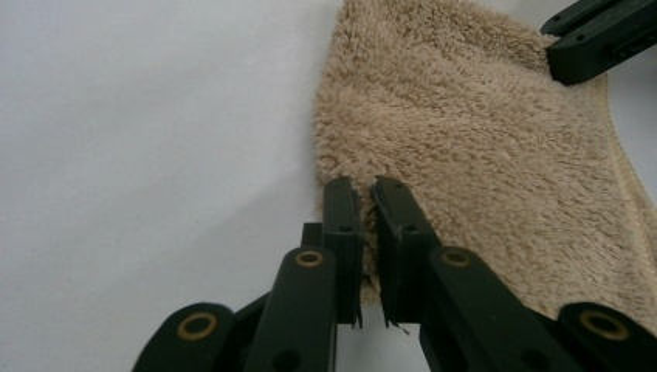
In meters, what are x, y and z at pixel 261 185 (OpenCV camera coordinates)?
(-0.024, 0.000, 0.120)

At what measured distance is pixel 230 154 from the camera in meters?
0.122

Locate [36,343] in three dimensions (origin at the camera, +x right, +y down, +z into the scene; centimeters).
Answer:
(-7.9, 4.3, 9.1)

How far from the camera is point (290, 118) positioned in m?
0.133

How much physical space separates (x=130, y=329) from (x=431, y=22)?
5.90 inches

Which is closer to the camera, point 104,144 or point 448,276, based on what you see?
point 448,276

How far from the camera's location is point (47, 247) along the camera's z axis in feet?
0.329

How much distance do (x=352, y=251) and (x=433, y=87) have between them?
0.072 m

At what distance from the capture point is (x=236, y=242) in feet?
0.363

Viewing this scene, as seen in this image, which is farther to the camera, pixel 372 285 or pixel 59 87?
pixel 59 87

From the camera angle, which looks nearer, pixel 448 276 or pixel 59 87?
pixel 448 276

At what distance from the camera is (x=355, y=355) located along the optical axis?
104 millimetres

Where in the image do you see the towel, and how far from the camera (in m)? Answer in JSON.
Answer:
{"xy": [481, 155], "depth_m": 0.107}

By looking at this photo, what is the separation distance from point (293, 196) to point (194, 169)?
0.036m

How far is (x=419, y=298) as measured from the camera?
0.072m

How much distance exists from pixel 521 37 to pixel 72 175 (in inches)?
6.99

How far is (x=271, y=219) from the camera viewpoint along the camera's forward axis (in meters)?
0.116

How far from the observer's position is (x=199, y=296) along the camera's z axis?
102 mm
